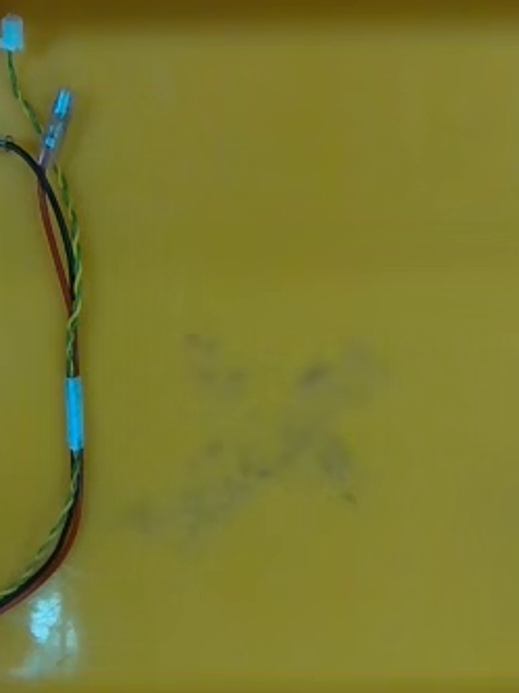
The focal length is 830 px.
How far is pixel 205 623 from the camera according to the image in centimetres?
28.1

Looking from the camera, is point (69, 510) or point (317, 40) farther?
point (69, 510)

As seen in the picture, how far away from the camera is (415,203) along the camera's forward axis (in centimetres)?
23.5

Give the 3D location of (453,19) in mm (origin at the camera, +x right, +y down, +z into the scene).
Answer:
(53, -89, 219)

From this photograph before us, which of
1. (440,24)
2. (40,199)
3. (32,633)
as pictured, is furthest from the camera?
(32,633)

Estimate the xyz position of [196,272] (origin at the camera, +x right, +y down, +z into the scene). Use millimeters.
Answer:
(-18, -22, 244)

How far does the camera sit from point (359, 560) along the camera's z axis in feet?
0.890

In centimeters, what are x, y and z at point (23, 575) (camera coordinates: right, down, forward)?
(-7.8, 7.6, 27.9)

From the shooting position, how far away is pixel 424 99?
0.226m

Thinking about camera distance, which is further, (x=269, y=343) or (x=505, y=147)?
(x=269, y=343)

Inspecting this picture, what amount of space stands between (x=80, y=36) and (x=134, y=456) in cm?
12.5

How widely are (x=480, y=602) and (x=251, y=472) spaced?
0.296 feet

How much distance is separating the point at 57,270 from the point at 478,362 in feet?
0.423

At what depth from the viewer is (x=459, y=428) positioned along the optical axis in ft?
0.837

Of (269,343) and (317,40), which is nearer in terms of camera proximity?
(317,40)

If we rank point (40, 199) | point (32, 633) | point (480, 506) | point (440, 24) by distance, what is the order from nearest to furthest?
point (440, 24), point (40, 199), point (480, 506), point (32, 633)

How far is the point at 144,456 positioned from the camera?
26.3 centimetres

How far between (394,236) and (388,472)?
0.075 metres

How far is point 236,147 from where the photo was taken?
23.3 cm

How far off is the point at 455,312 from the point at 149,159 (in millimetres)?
100

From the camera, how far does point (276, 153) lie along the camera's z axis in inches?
9.15

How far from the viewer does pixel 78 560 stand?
276mm

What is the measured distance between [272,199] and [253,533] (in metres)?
0.108
